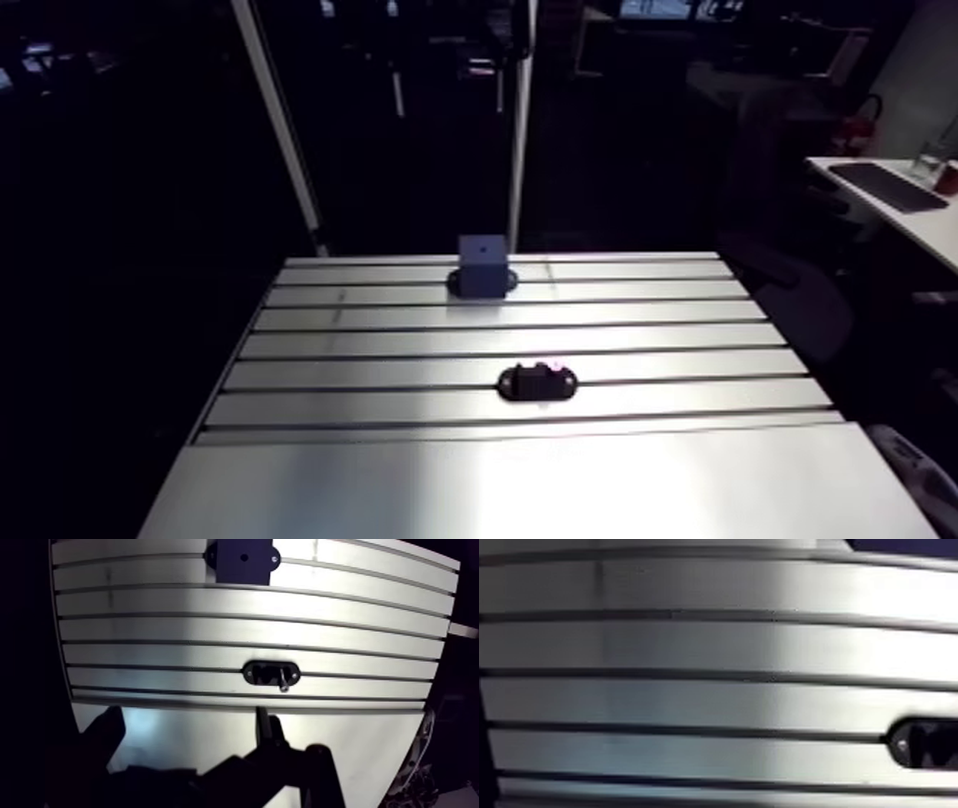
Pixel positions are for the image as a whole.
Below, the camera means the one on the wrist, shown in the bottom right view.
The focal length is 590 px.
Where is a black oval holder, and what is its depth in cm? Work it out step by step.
Pixel: (945, 746)
Opposite edges: (938, 771), (949, 718)
Size in the image = √((949 − 938)² + (771 − 718)²) = 54 px
Real size ≈ 4.6 cm
Depth = focal length × real size ÷ size in the image = 590 × 4.6 ÷ 54 = 50.3 cm
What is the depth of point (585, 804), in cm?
51.6
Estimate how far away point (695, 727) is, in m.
0.49
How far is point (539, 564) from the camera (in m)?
0.42
